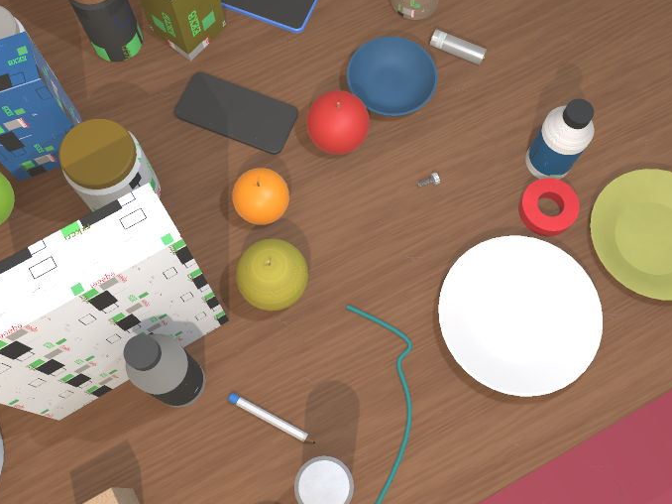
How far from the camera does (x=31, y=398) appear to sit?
68.3 cm

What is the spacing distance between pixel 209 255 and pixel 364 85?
289mm

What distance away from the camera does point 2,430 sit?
787 millimetres

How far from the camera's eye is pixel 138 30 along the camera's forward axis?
0.917 metres

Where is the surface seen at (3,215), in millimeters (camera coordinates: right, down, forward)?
(-374, -41, 830)

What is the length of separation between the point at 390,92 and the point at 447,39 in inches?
3.99

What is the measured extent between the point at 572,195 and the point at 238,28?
47.3 centimetres

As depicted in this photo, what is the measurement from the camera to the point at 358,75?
0.917 meters

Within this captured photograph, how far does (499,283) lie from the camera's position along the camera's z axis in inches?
33.07

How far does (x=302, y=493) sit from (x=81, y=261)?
0.276m

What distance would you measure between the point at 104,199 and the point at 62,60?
0.262 meters

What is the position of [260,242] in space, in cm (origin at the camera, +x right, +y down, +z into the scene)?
(-8.2, -1.0, 79.4)

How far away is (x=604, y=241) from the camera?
2.779 feet

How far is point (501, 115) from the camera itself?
915mm

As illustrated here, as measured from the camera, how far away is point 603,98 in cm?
92.4

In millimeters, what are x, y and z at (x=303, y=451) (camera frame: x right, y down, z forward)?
(-34, 215, 782)

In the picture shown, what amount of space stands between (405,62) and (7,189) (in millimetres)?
499

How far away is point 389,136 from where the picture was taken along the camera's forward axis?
0.904m
